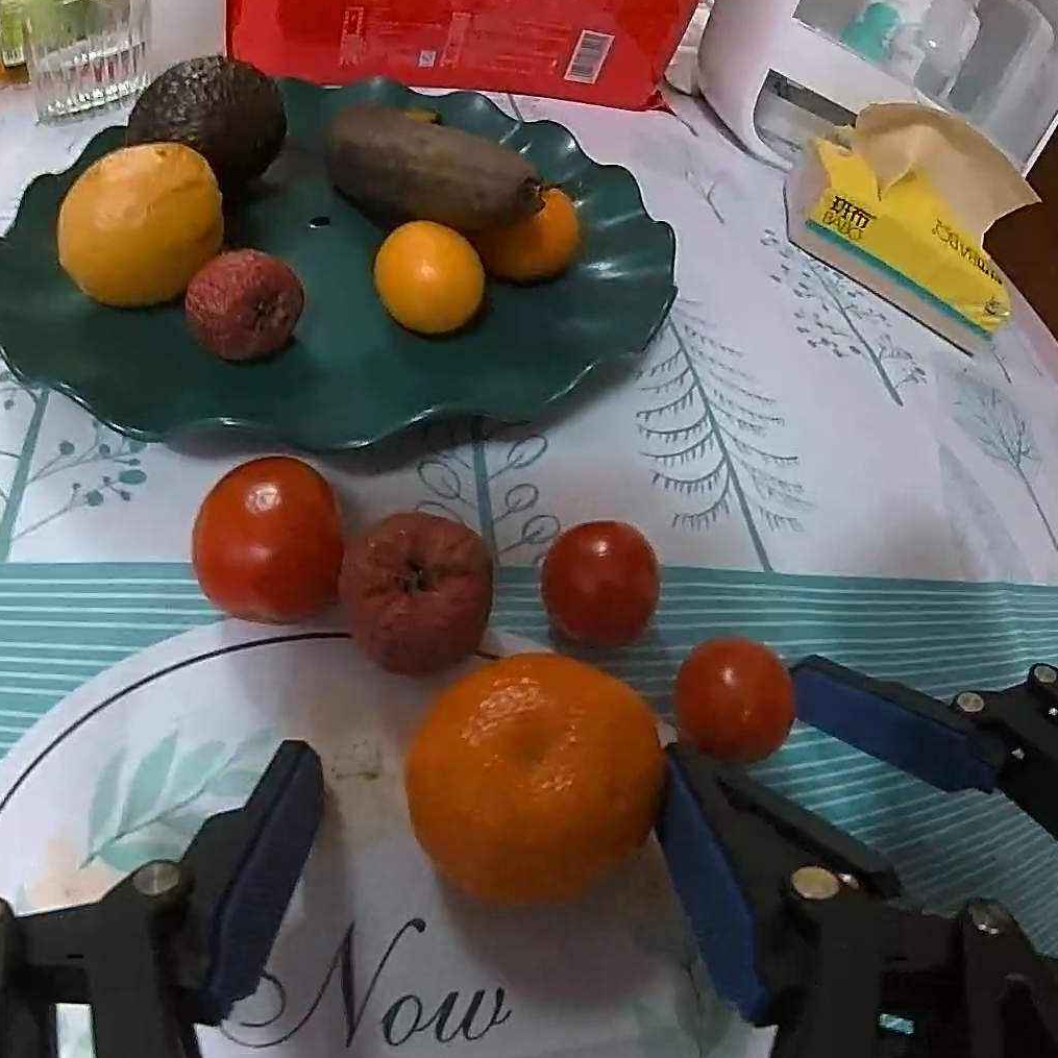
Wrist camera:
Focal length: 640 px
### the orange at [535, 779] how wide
0.045 metres

